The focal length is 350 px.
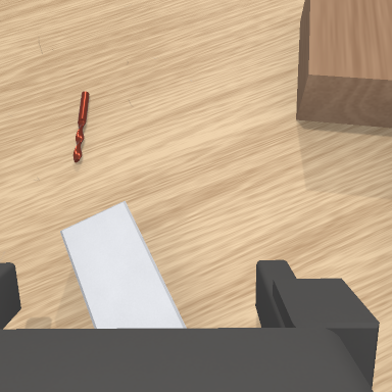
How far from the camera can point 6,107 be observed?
0.268 m

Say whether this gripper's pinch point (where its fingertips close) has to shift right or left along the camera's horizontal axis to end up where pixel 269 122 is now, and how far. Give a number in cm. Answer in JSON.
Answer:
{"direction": "right", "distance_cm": 7.7}

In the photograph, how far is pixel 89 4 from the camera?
32.7 cm

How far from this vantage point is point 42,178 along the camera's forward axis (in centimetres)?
23.4

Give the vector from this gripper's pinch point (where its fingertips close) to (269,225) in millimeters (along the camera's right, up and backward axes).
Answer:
(70, 22, -51)

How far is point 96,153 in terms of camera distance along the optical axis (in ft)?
0.792

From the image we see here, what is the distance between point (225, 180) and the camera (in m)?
0.225

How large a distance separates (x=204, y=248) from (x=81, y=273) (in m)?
0.069

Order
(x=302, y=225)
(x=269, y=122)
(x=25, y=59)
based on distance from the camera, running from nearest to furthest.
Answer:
(x=302, y=225) < (x=269, y=122) < (x=25, y=59)

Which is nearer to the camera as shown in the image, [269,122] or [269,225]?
[269,225]

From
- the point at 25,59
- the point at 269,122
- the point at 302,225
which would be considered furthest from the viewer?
the point at 25,59

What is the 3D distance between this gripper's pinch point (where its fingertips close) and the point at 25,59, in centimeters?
23.6

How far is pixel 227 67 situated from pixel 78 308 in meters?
0.202

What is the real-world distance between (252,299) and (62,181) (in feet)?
0.466

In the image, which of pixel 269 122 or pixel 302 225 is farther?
pixel 269 122

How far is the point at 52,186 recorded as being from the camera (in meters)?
0.230

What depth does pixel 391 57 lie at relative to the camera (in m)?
0.214

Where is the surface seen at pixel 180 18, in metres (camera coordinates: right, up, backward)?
(-0.014, 0.155, -0.308)

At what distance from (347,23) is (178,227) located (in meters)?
0.173

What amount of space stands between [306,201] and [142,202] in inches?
3.96

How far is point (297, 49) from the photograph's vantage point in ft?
0.920

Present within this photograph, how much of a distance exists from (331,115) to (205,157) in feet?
0.290

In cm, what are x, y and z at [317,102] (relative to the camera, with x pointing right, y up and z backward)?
(7.9, 6.0, -22.9)

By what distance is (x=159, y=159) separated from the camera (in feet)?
0.773

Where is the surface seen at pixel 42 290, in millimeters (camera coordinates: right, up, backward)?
(-86, -53, -197)
